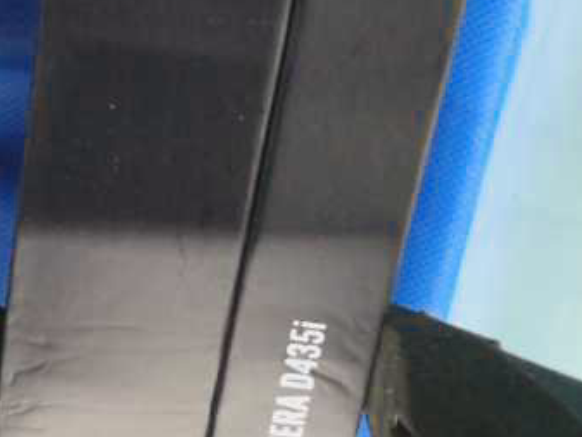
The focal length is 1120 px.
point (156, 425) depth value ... 151 millimetres.
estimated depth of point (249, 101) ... 138 millimetres.
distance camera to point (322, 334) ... 151 millimetres.
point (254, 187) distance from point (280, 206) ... 4 millimetres.
